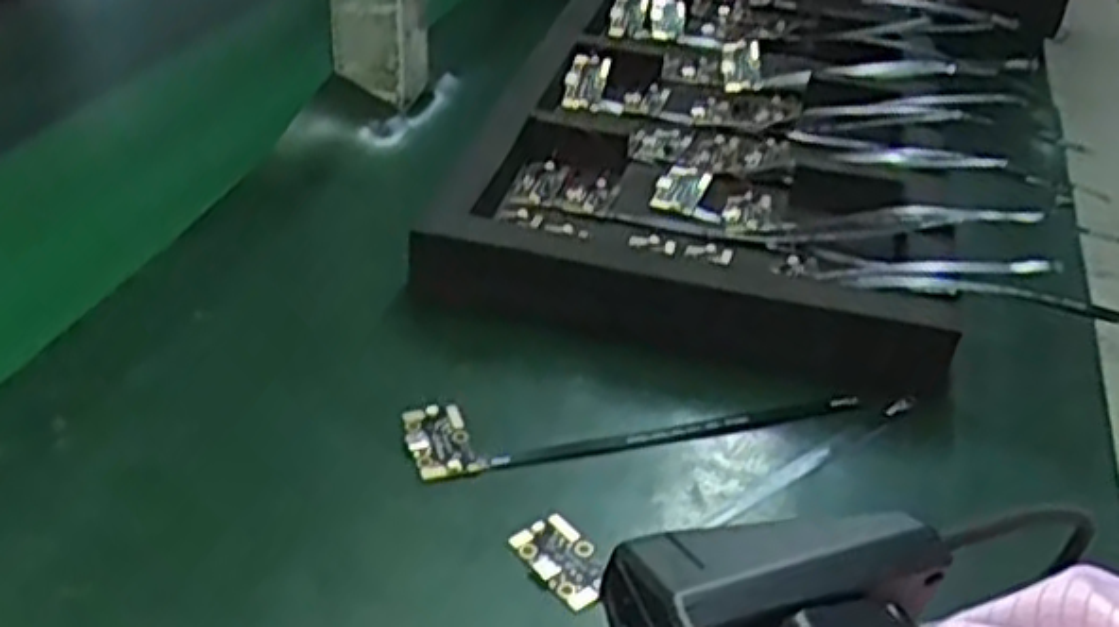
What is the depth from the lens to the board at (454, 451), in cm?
41.9
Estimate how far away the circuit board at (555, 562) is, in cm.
36.4
